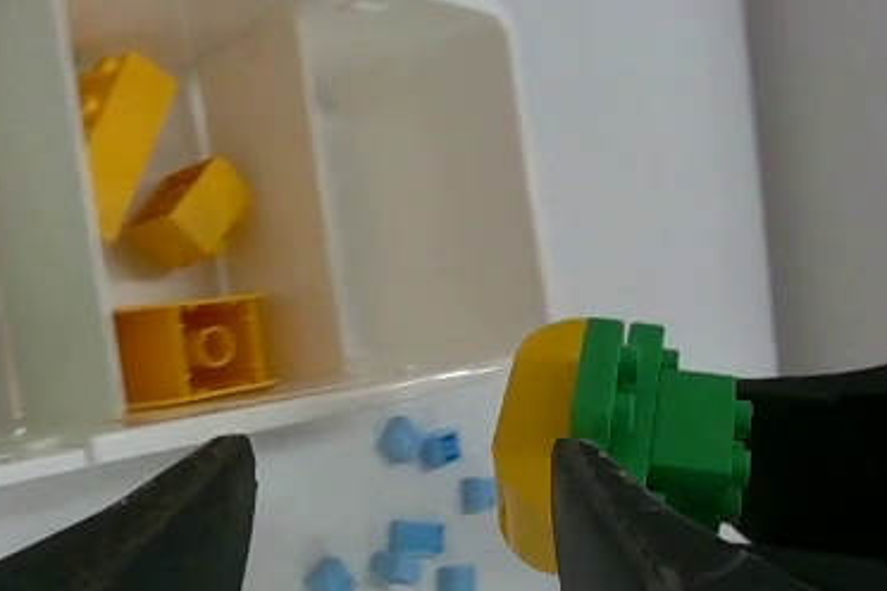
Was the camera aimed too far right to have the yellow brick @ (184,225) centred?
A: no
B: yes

B

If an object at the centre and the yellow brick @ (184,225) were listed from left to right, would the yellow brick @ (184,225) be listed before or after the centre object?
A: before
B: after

A

